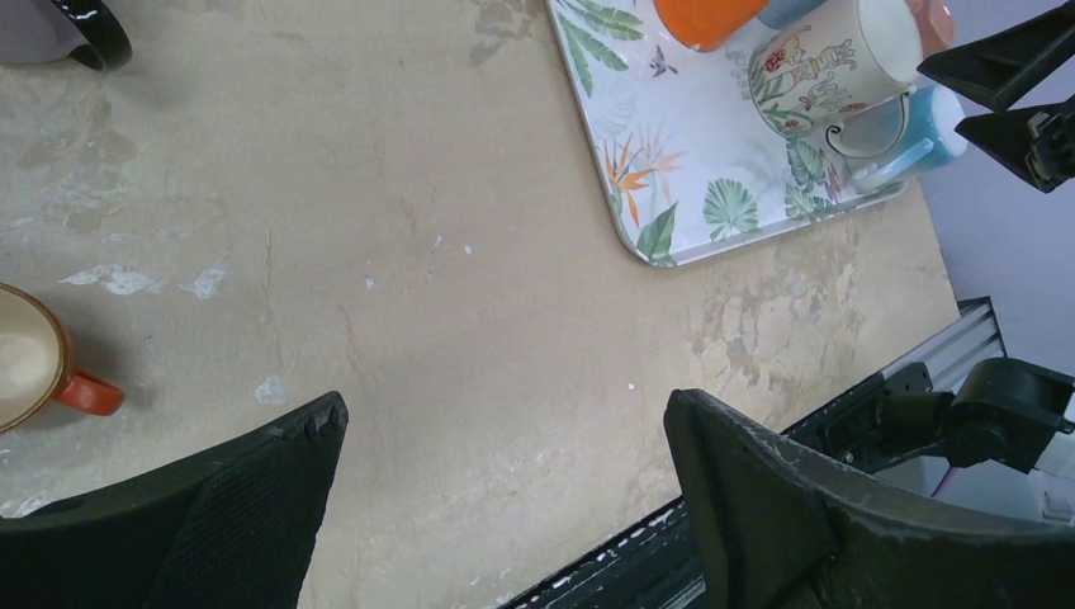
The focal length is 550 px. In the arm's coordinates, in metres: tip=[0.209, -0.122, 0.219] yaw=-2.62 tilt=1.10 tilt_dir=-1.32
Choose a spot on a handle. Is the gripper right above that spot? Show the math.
Handle: pixel (88, 393)
Where the gripper would land: (369, 410)
Error right in the image ≈ -0.127 m
Error up in the image ≈ 0.004 m
Image right, in the arm's axes = (cos(yaw), sin(yaw)) = (cos(-2.62), sin(-2.62)) = (-0.867, -0.498)
Image up, in the arm's axes = (-sin(yaw), cos(yaw)) = (0.498, -0.867)
Move = error right × image right + error up × image up = -0.127 × (-0.867, -0.498) + 0.004 × (0.498, -0.867) = (0.112, 0.060) m
Goal = tip + move = (0.209, -0.122) + (0.112, 0.060) = (0.321, -0.062) m
Distance to move = √(0.112² + 0.060²) = 0.127 m
Lined up (within 0.02 m)? 0.127 ≥ 0.02, so no
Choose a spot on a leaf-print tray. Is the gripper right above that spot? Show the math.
Leaf-print tray: pixel (714, 184)
Where the gripper would land: (369, 410)
Error right in the image ≈ 0.288 m
Error up in the image ≈ 0.205 m
Image right, in the arm's axes = (cos(yaw), sin(yaw)) = (cos(-2.62), sin(-2.62)) = (-0.867, -0.498)
Image up, in the arm's axes = (-sin(yaw), cos(yaw)) = (0.498, -0.867)
Move = error right × image right + error up × image up = 0.288 × (-0.867, -0.498) + 0.205 × (0.498, -0.867) = (-0.148, -0.321) m
Goal = tip + move = (0.209, -0.122) + (-0.148, -0.321) = (0.061, -0.443) m
Distance to move = √((-0.148)² + (-0.321)²) = 0.353 m
Lined up (within 0.02 m)? 0.353 ≥ 0.02, so no
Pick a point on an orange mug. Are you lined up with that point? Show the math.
Orange mug: pixel (42, 377)
Where the gripper would land: (369, 410)
Error right in the image ≈ -0.142 m
Error up in the image ≈ 0.010 m
Image right, in the arm's axes = (cos(yaw), sin(yaw)) = (cos(-2.62), sin(-2.62)) = (-0.867, -0.498)
Image up, in the arm's axes = (-sin(yaw), cos(yaw)) = (0.498, -0.867)
Move = error right × image right + error up × image up = -0.142 × (-0.867, -0.498) + 0.010 × (0.498, -0.867) = (0.128, 0.062) m
Goal = tip + move = (0.209, -0.122) + (0.128, 0.062) = (0.337, -0.060) m
Distance to move = √(0.128² + 0.062²) = 0.142 m
Lined up (within 0.02 m)? 0.142 ≥ 0.02, so no
